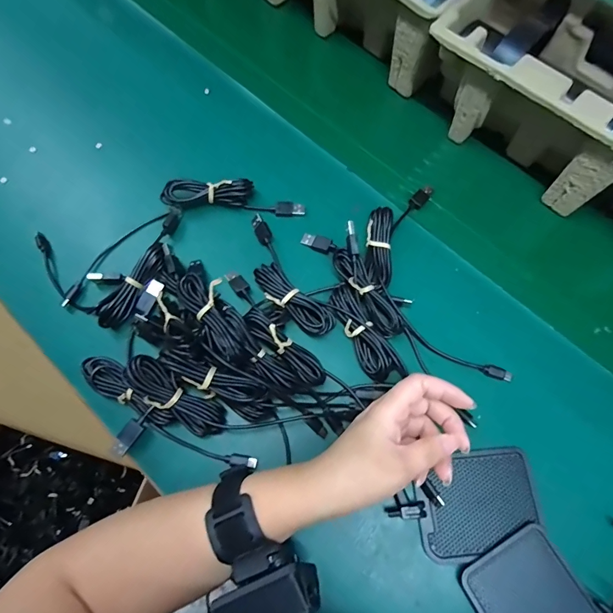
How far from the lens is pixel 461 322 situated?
0.380m

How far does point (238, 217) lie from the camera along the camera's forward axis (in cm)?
41.2

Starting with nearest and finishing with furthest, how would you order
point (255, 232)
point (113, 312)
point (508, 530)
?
point (508, 530)
point (113, 312)
point (255, 232)

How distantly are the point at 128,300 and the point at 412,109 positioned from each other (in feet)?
1.369

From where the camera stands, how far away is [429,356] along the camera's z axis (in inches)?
14.37

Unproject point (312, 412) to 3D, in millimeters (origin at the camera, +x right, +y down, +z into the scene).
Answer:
(5, 90, 333)

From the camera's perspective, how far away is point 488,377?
1.184ft

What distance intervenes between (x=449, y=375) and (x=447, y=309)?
0.211 ft

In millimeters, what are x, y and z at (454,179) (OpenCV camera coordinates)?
(168, -143, 447)

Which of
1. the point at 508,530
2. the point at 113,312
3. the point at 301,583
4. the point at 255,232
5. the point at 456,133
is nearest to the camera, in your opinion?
the point at 301,583

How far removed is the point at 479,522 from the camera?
32.0cm

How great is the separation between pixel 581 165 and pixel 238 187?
1.066ft

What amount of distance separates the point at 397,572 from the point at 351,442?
0.131 metres

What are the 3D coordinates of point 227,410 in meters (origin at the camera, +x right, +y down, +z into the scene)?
(-0.072, 0.094, 0.359)

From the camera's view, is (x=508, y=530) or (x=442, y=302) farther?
(x=442, y=302)

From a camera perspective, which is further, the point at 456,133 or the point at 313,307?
the point at 456,133

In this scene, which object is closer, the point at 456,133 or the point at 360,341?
the point at 360,341

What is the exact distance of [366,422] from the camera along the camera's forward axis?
27.6 centimetres

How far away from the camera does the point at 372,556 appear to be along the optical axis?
1.025 ft

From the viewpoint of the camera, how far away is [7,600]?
0.247m

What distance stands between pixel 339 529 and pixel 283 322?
0.179 m

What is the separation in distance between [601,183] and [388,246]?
20.0 cm

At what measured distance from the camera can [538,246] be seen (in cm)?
44.5
